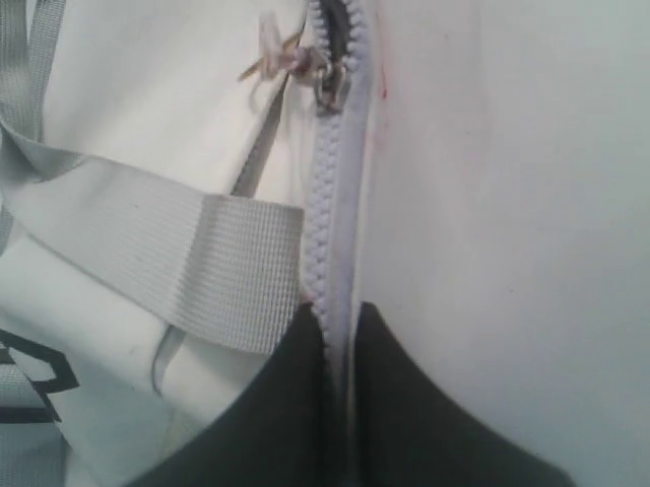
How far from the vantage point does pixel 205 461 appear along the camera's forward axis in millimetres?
62

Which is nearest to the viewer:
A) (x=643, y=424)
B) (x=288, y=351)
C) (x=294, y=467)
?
(x=294, y=467)

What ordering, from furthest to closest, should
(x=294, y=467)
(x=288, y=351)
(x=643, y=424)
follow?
(x=643, y=424)
(x=288, y=351)
(x=294, y=467)

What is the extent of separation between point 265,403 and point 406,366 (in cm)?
2.5

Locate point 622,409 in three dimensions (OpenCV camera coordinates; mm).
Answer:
(100, 63, 169)

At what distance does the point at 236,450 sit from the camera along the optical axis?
0.064m

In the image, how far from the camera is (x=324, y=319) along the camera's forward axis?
0.106m

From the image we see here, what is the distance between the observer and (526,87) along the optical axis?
180 millimetres

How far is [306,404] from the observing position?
0.080 m

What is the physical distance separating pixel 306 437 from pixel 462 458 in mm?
20

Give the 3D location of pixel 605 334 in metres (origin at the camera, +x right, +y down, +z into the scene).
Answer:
(0.094, 0.038, 0.169)

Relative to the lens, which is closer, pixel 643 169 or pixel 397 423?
pixel 397 423

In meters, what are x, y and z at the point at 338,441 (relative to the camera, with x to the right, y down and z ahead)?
(0.003, 0.047, 0.106)

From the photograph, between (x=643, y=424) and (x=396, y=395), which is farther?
(x=643, y=424)

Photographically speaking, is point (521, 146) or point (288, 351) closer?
point (288, 351)

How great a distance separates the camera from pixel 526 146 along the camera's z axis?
0.579 ft

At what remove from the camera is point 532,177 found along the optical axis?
0.575 ft

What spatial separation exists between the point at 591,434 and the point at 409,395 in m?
0.130

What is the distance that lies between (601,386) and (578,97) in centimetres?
9.8

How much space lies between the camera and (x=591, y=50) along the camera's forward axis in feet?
0.574

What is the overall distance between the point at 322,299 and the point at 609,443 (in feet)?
0.416

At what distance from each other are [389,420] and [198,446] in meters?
0.027

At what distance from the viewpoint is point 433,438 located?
2.59 inches
